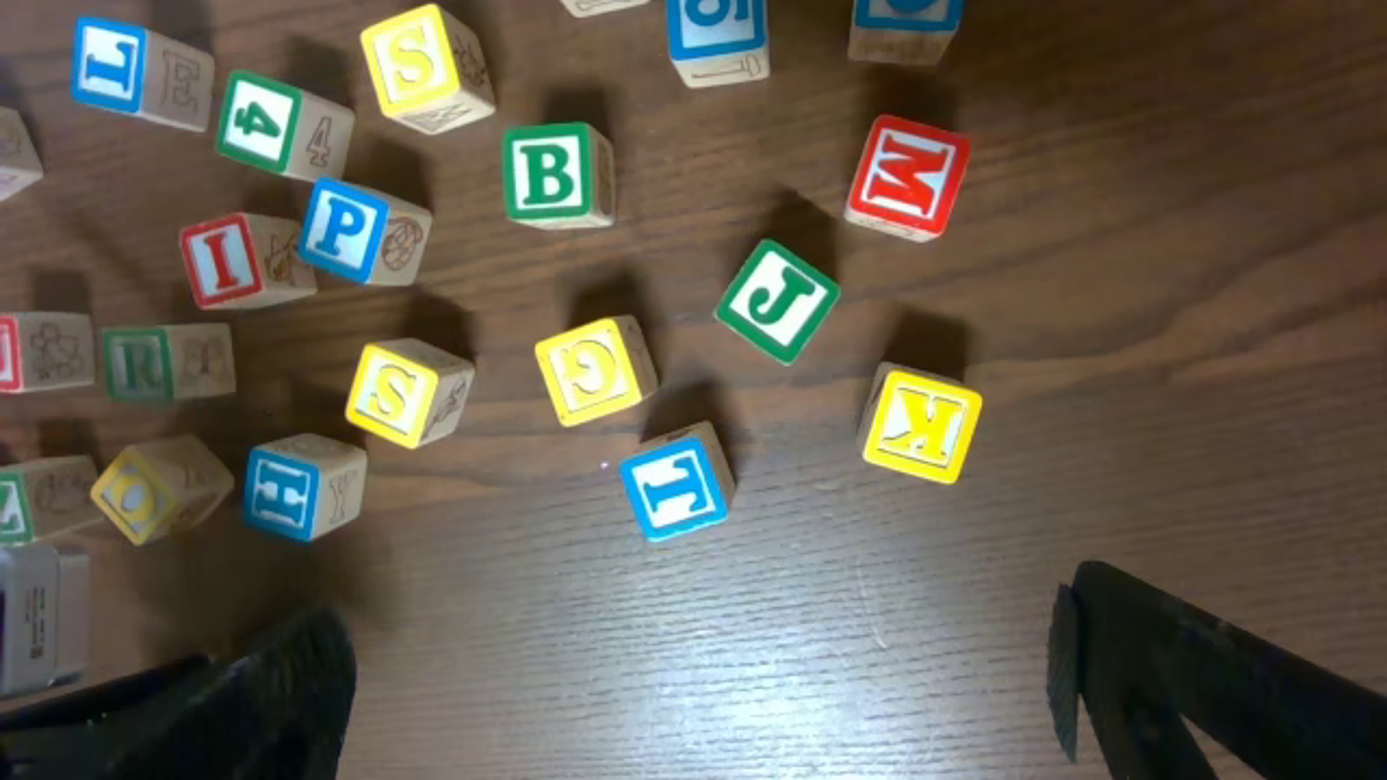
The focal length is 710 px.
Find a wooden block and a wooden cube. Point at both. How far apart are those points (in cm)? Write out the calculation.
Wooden block: pixel (141, 74), depth ≈ 25.0 cm
Wooden cube: pixel (412, 386), depth ≈ 24.7 cm
Offset across the image ≈ 15.0 cm
Depth offset = 25.0 - 24.7 = 0.3 cm
Distance = √(offset across the image² + depth offset²) = √(15.0² + 0.3²) = 15.0 cm
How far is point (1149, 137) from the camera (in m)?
0.226
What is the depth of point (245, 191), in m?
0.282
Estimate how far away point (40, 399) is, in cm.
31.1
